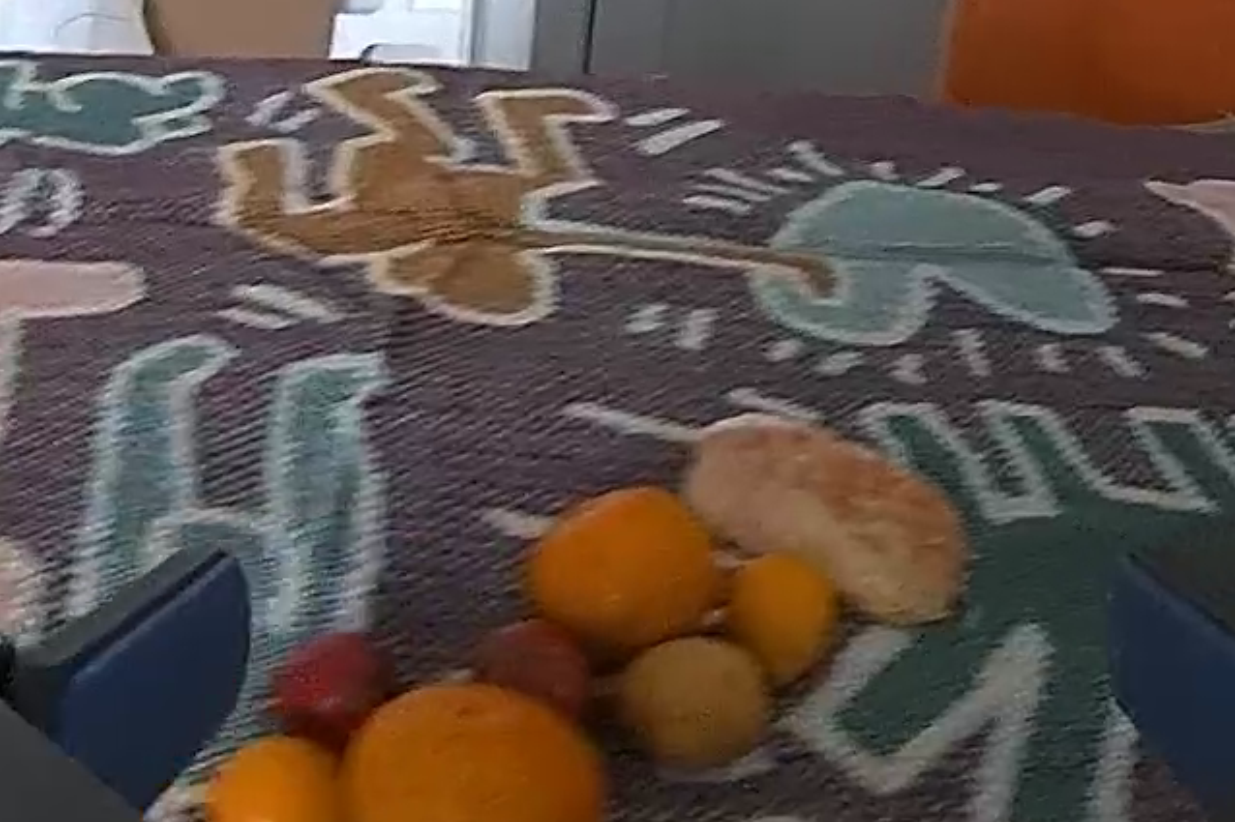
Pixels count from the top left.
How wide must the gripper open to fit around the brownish-yellow round fruit at [684, 699]? Answer in cm. Format: JSON
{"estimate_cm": 2.7}
Estimate the true distance between the brownish-yellow round fruit at [684, 699] and the patterned blanket at [18, 331]. Answer in cm. Format: JSON
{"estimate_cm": 21.7}
Which one is more in the foreground, the patterned blanket or the brownish-yellow round fruit at [684, 699]? Format: JSON
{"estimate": "brownish-yellow round fruit"}
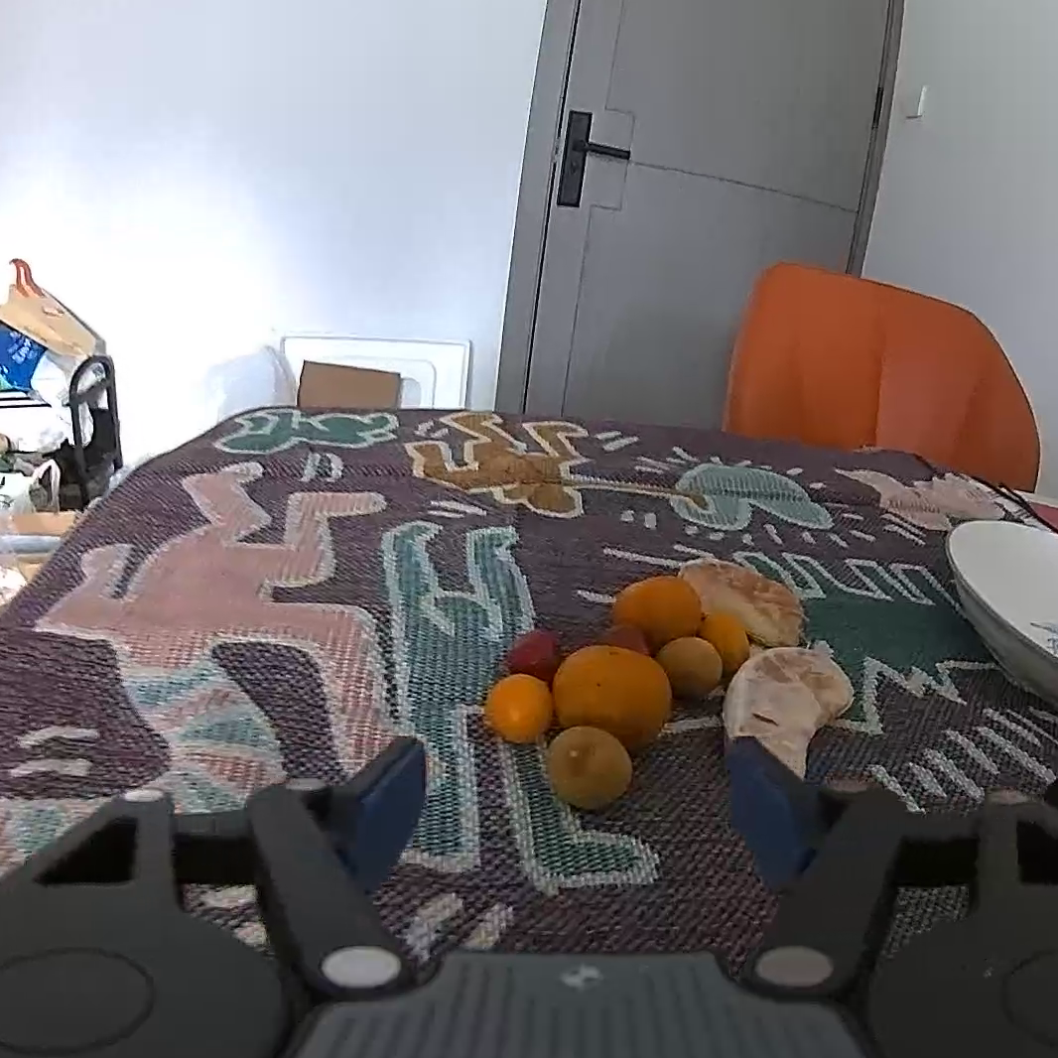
How wide must the gripper open to fit around the small yellow-brown fruit at [590, 765]? Answer in cm. Format: JSON
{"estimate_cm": 2.6}
Estimate the true distance between the small yellow-brown fruit at [590, 765] and the patterned woven cloth at [292, 591]. Answer in cm. Format: JSON
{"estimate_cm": 17.0}
Which one is more in the foreground, the patterned woven cloth at [292, 591] or the small yellow-brown fruit at [590, 765]? Format: JSON
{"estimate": "small yellow-brown fruit"}
